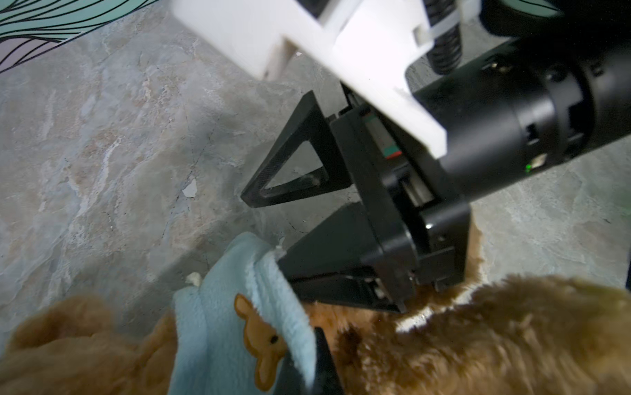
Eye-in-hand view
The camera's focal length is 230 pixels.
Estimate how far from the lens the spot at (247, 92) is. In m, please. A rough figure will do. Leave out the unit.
0.31
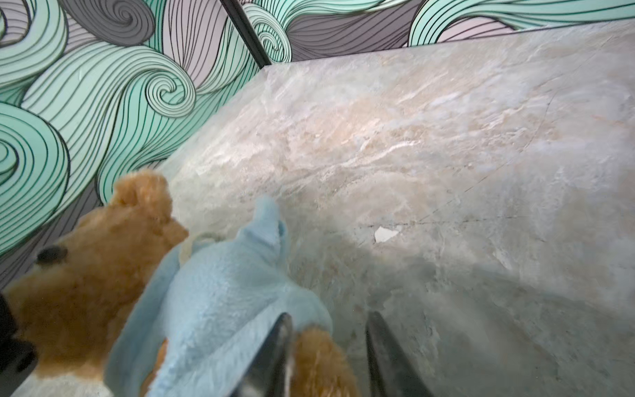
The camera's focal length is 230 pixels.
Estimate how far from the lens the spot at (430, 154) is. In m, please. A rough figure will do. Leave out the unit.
0.24
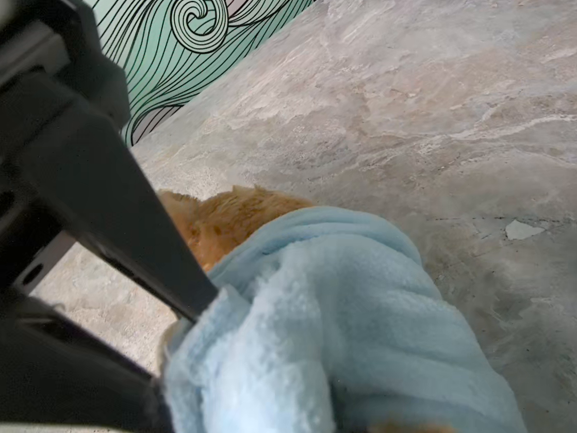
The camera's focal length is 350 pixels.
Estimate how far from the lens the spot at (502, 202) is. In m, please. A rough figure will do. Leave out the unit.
0.24
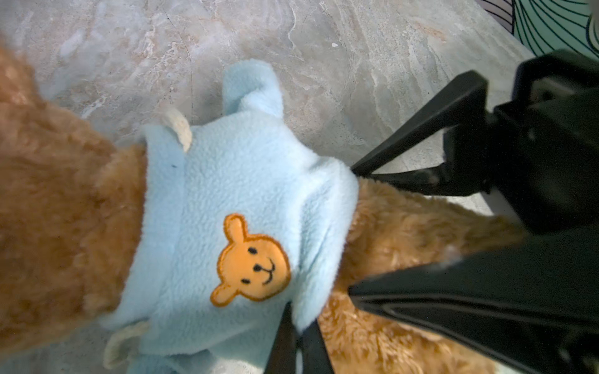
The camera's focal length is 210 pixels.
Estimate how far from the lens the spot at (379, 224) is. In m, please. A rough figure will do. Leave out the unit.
0.10
